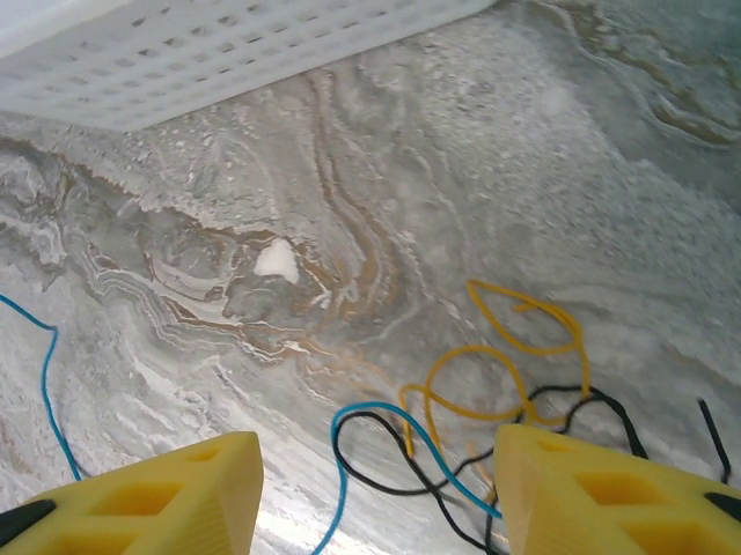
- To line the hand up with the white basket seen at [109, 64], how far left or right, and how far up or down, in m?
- left 0.088 m, up 0.073 m
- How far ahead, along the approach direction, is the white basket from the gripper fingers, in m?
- around 0.095 m
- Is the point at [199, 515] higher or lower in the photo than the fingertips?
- lower
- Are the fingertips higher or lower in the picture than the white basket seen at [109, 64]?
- lower
